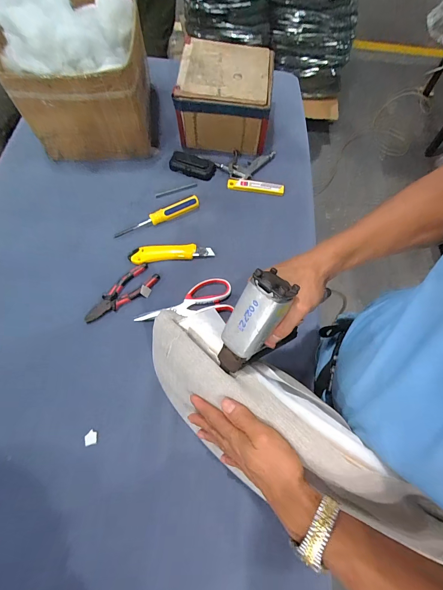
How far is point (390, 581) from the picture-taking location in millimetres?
207

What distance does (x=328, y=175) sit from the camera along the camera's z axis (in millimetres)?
1729

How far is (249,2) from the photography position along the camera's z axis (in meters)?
1.492

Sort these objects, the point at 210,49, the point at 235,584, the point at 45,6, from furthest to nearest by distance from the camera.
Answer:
the point at 210,49 > the point at 45,6 > the point at 235,584

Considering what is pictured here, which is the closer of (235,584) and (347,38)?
(235,584)

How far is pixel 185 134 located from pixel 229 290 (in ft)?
1.381

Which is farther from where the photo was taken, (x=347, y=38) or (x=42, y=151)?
(x=347, y=38)

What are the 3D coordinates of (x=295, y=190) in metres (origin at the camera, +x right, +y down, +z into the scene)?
(0.189, -0.260, 0.717)

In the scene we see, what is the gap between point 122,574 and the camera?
16.63 inches

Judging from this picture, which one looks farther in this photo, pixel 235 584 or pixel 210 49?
pixel 210 49

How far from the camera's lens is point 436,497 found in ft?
0.753

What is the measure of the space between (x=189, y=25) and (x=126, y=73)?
5.398 feet

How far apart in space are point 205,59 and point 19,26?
36.0 centimetres

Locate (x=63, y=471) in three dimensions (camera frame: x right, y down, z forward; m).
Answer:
(-0.250, 0.284, 0.477)

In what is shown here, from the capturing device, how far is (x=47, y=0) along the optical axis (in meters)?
0.574

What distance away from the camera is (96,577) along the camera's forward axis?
0.419 m

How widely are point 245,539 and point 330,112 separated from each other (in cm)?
219.1

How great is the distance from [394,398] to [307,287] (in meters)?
0.138

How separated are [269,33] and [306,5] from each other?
0.214 metres

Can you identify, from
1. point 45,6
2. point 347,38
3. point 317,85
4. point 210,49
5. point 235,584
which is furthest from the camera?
point 317,85

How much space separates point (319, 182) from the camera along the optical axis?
5.563 feet

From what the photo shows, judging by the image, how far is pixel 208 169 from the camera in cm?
70.5

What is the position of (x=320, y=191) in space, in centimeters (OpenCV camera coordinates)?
(58.4, -60.4, 166.9)
